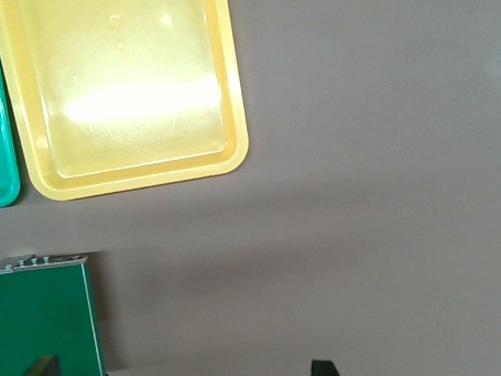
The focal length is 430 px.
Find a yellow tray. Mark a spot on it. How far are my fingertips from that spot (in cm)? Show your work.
Where the fingertips would meet: at (189, 369), depth ≈ 16.4 cm
Yellow tray: at (116, 41), depth ≈ 50.8 cm
Forward = object depth - fingertip depth = 50.8 - 16.4 = 34.4 cm
Right of the fingertips ≈ -11.1 cm
Down from the fingertips ≈ -26.7 cm
Straight-line distance = √(forward² + right² + down²) = √(34.4² + (-11.1)² + (-26.7)²) = 44.9 cm
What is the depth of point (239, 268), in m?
0.56
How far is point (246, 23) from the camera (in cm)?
50.9
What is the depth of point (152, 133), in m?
0.53
